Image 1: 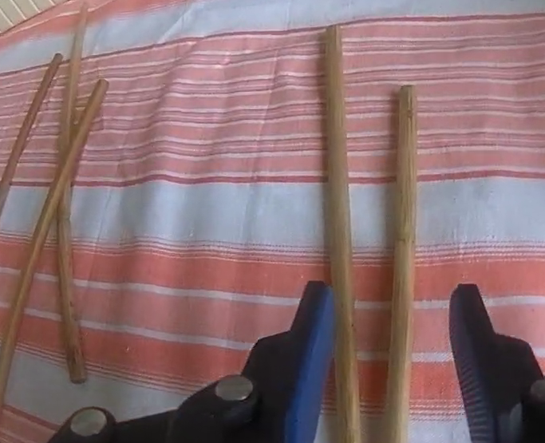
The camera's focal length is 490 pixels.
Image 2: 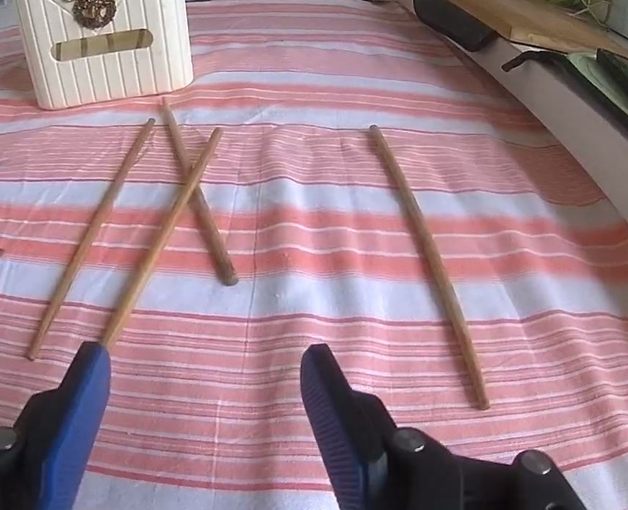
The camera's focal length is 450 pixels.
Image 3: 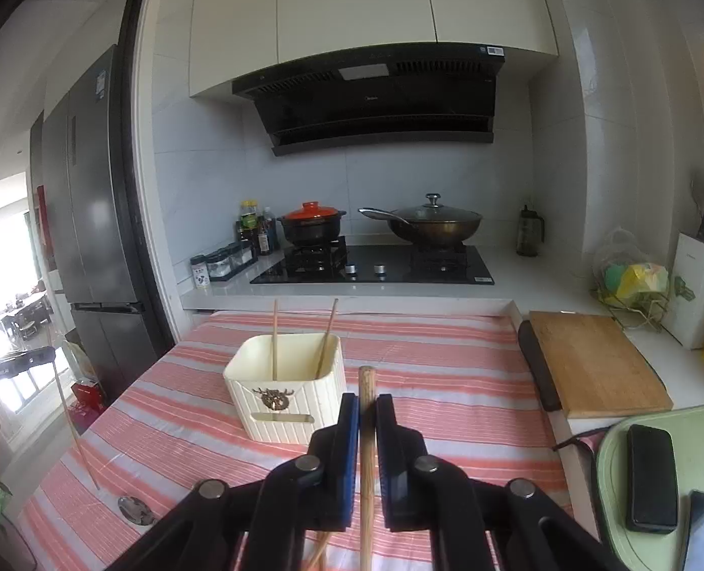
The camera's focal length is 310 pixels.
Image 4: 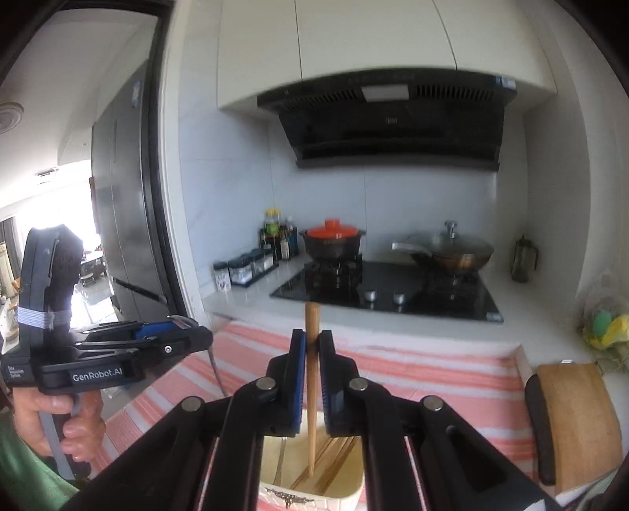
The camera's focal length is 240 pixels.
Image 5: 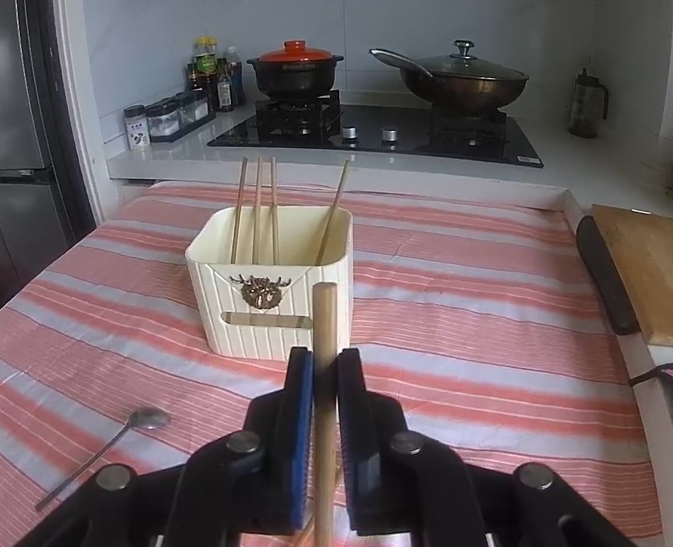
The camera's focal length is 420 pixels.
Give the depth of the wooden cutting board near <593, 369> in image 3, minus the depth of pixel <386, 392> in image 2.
7.6 inches
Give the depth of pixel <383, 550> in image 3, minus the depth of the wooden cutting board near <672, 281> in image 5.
-6.3 inches
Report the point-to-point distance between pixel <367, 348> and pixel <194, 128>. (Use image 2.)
Around 9.1 inches
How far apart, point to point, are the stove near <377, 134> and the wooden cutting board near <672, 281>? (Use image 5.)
Around 28.0 inches
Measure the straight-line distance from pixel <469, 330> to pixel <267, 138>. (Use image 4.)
Around 47.7 inches
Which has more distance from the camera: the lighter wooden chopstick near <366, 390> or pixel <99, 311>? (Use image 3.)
Pixel <99, 311>
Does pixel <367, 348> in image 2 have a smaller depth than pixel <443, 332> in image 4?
Yes
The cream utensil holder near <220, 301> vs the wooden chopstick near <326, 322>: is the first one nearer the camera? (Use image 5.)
No
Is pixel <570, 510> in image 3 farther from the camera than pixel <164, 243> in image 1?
Yes
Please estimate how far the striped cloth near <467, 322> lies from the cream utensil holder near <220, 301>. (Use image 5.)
Around 11.2 inches
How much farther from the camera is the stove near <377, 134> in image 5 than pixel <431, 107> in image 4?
12.3 inches
